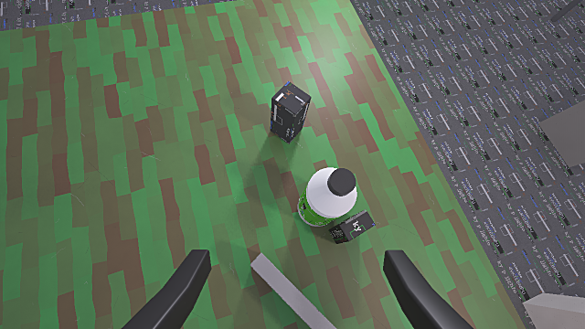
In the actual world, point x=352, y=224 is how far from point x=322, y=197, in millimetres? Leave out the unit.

83

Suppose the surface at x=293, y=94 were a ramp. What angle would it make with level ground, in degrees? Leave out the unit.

0

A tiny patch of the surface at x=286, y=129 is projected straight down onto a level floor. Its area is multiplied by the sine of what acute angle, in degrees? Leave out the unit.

0

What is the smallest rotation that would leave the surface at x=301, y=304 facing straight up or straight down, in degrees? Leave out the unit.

0

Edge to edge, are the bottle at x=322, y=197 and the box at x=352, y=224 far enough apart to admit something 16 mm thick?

nope

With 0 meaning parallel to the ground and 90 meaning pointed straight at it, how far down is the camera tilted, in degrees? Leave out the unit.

69

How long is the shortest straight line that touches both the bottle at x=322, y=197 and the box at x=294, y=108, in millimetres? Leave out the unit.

91

